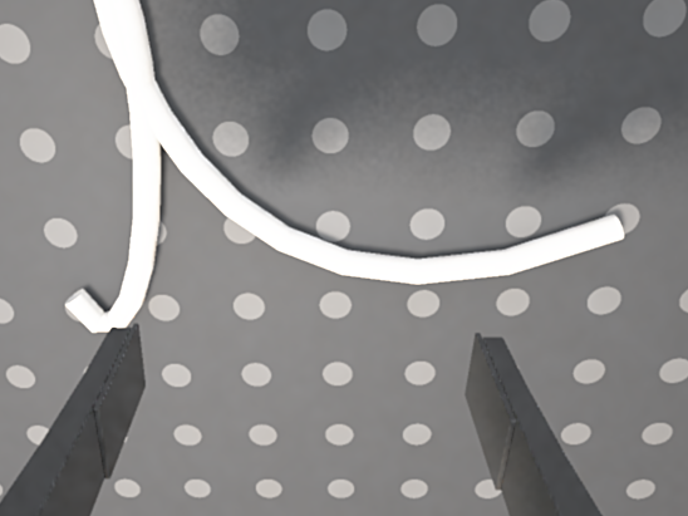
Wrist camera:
Please tell me the depth of point (389,58) as seen from the camera.
A. 148mm B. 72mm
Answer:
A.
Figure out whether point (502,57) or point (162,496) is nearer the camera.
A. point (162,496) B. point (502,57)
Answer:
B.
How far is point (486,501) from where the picture was taken?
A. 114mm B. 218mm
Answer:
B.
Point (311,98) closer than 64mm to the lens?
A. Yes B. No
Answer:
B.
distance from camera to point (147,251)?
A. 91mm B. 297mm C. 50mm D. 164mm
Answer:
D.
Now find how far point (147,251) is from point (389,58).
A. 140mm B. 78mm
Answer:
B.
Can you tell how far point (260,239) is from the camera?
A. 170mm B. 359mm C. 759mm
Answer:
A.
